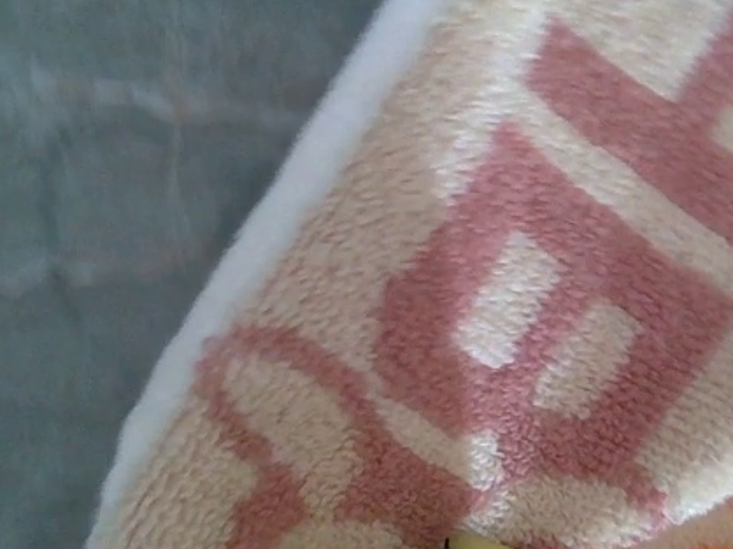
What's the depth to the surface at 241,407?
~8.5 cm.
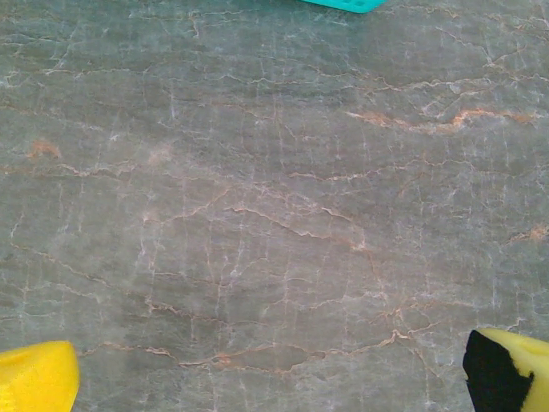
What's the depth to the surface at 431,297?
~29.4 cm.
